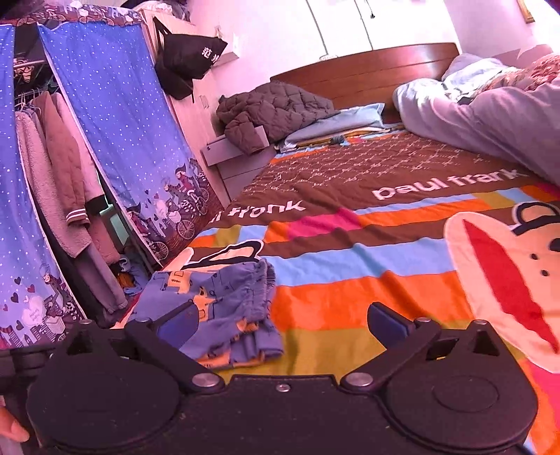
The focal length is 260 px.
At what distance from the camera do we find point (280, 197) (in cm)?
73.0

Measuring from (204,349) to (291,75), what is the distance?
1917 mm

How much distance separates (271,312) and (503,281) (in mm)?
302

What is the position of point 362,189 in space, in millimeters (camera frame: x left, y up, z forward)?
(-197, 130, 628)

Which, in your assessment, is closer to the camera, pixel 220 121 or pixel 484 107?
pixel 484 107

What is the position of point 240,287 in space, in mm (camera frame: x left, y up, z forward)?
(54, -58, 324)

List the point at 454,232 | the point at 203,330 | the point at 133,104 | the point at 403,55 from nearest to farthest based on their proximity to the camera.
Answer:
the point at 203,330
the point at 454,232
the point at 133,104
the point at 403,55

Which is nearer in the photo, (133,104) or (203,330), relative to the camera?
(203,330)

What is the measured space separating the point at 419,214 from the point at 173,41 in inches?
60.35

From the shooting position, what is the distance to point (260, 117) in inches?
54.28

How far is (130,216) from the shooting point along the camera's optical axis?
885 millimetres

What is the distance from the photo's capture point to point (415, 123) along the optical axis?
1008mm

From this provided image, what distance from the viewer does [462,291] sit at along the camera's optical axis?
254 millimetres

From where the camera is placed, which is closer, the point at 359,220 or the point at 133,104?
the point at 359,220

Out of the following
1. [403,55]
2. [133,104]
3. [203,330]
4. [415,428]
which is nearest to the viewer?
[415,428]

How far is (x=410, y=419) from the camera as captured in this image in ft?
0.129

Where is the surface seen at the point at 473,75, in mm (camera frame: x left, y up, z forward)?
(-999, 876, 885)

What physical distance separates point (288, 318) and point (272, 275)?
8.1cm

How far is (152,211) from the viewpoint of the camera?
0.981 metres

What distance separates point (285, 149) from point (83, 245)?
3.855 ft

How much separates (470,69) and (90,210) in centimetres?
188.6

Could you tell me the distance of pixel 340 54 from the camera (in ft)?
5.052

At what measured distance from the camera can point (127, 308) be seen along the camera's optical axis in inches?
35.44
